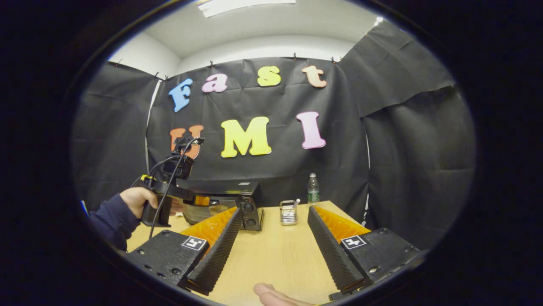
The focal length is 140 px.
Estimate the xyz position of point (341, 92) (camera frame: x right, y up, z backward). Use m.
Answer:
(0.578, 0.609, -0.914)

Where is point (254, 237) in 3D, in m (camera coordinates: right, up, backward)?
(-0.070, -0.363, -0.443)

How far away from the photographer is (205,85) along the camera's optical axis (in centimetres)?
93.6

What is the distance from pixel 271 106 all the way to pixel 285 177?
1.918ft

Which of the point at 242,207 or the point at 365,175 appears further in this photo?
the point at 365,175

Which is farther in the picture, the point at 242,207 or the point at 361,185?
the point at 361,185

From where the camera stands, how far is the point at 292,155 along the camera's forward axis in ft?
2.975

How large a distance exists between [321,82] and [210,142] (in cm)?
104.8

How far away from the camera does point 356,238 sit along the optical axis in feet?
0.211

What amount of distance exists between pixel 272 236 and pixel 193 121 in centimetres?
102.9

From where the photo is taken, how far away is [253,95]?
3.101 ft

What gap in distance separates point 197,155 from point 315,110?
95.6 cm

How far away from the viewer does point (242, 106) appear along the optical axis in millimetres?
947

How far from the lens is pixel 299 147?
2.978ft

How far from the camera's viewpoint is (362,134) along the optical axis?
34.30 inches

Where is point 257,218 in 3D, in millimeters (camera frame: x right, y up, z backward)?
(-59, -269, -469)

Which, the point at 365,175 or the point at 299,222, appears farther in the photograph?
the point at 365,175

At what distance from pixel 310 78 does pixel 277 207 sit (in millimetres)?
1152

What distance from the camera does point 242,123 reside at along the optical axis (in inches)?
37.14

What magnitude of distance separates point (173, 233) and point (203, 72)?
141.9 cm

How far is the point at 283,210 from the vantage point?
0.572 meters
